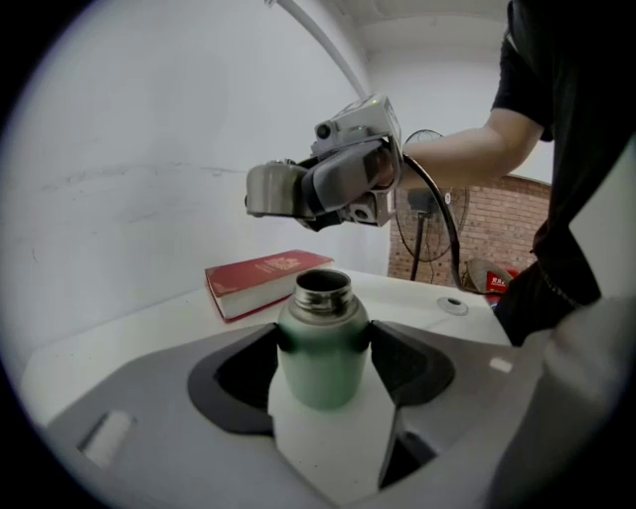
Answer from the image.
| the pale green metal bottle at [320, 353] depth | 92 millimetres. |
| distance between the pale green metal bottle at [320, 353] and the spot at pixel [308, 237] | 578 millimetres. |
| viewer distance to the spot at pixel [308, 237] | 652 millimetres. |
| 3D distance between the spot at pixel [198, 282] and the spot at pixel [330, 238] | 647 millimetres. |
